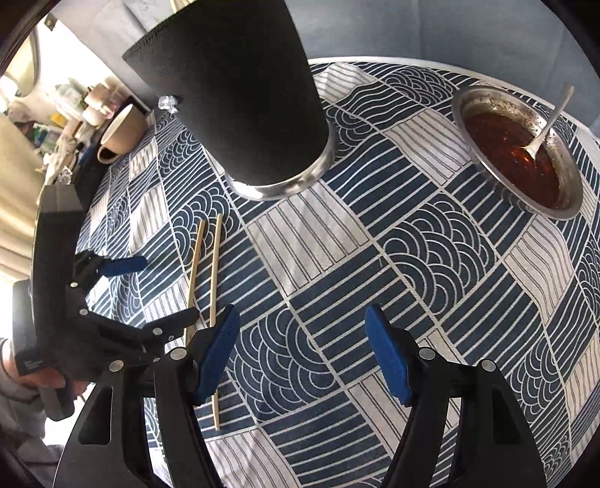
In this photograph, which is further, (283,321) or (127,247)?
(127,247)

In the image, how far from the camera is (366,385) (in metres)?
0.126

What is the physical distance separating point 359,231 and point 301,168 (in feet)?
0.222

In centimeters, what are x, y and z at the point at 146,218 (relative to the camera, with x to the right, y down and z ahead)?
(-19.3, -3.9, 24.4)

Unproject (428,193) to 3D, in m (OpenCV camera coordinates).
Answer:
(0.098, -0.043, 0.153)

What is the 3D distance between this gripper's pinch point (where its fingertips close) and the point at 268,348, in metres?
0.047

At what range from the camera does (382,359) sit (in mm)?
88

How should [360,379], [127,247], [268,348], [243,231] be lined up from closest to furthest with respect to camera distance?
[360,379], [268,348], [243,231], [127,247]

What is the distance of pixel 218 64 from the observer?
0.267 ft

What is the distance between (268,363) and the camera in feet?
0.490

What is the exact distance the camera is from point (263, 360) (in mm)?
151

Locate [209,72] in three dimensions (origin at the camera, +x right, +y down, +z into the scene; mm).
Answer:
(-45, -89, 84)

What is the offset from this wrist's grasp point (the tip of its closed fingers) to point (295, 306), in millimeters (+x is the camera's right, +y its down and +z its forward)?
(-4, 3, 28)

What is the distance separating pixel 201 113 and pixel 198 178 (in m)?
0.134

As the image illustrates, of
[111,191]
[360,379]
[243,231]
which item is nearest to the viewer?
[360,379]

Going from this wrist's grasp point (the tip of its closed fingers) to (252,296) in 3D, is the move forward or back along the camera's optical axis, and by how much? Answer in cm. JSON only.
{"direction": "forward", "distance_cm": 4.0}

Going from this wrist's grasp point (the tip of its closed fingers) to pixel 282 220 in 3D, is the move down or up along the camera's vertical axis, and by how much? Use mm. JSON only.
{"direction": "up", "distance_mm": 60}

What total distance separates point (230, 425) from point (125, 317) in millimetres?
176

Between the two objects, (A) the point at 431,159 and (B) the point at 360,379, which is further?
(A) the point at 431,159

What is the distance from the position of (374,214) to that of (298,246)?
0.061m

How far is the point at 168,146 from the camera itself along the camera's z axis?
11.06 inches

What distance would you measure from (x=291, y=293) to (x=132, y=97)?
0.587 m

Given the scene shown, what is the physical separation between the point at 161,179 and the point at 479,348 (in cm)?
37.6

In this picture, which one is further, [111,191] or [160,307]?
[111,191]

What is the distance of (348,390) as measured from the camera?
128 millimetres

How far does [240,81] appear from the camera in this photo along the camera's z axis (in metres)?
0.095

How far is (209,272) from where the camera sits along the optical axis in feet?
0.618
